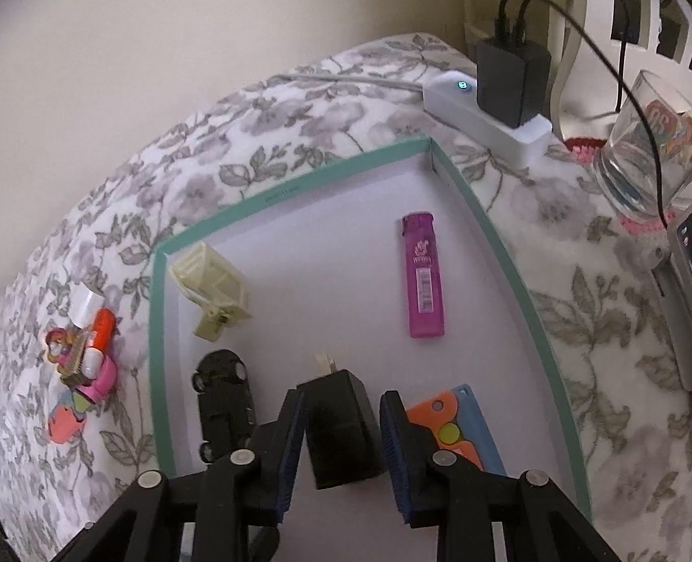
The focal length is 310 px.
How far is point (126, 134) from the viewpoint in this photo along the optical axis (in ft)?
1.22

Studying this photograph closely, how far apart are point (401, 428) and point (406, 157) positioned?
184 mm

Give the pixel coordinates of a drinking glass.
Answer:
(649, 162)

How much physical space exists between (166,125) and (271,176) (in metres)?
0.29

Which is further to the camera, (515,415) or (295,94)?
(295,94)

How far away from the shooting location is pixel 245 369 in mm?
168

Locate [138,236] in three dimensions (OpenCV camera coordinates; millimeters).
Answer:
(-226, -56, 287)

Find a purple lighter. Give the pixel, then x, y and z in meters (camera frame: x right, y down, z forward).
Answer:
[424,274], at (0.044, -0.004, 0.173)

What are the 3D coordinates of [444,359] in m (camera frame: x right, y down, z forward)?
(0.054, 0.042, 0.161)

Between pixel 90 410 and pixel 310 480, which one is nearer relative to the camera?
pixel 310 480

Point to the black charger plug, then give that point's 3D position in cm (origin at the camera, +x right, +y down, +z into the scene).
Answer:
(342, 431), at (-0.1, 6.3, 12.0)

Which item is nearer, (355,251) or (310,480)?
(310,480)

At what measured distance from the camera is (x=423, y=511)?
0.06 m

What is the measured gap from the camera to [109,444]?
0.19 m

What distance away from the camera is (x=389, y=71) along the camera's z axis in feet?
1.00

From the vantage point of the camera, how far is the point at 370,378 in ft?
0.55

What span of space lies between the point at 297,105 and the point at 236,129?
0.08 metres

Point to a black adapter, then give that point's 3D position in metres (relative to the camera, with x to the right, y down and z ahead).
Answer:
[506,79], at (0.107, -0.139, 0.158)

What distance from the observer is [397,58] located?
0.32 m

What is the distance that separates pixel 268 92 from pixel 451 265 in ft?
1.07

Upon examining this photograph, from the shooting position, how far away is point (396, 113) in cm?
26.3
